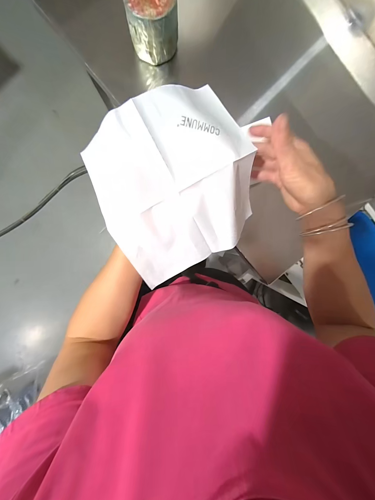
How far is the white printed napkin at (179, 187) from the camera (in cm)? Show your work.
Edges: (139, 95), (220, 252)
True size ≈ 24.2 cm
Size in the image = √((220 − 139)² + (252 − 95)²) = 177 px
Focal length ≈ 210 px
Distance from the camera = focal length × true size ÷ size in the image = 210 × 24.2 ÷ 177 = 28.7 cm
